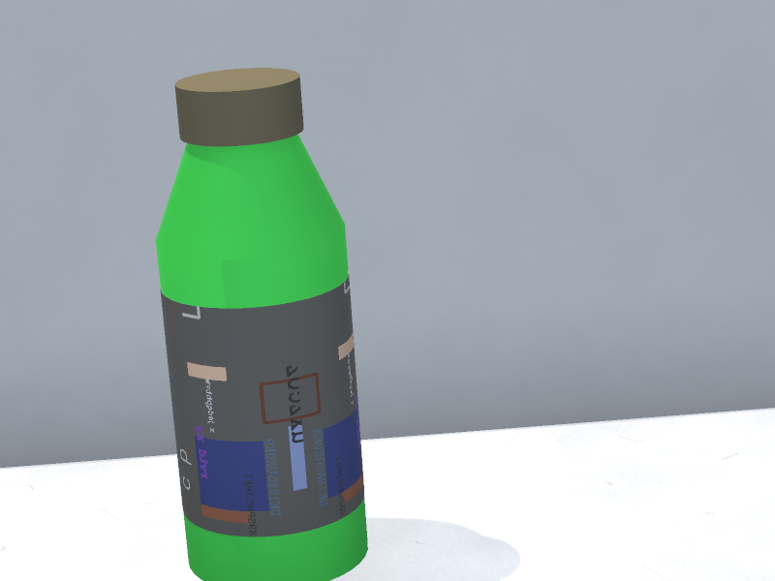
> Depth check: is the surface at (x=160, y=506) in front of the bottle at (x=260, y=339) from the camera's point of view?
nope
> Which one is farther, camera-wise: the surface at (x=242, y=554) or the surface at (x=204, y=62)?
the surface at (x=204, y=62)
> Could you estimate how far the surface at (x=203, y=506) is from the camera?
~46.2 cm
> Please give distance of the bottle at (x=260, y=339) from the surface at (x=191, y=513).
~5.4 cm
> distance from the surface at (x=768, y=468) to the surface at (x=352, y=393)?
~12.8 cm
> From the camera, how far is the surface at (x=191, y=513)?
~46.8 cm
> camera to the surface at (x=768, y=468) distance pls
~51.7 cm
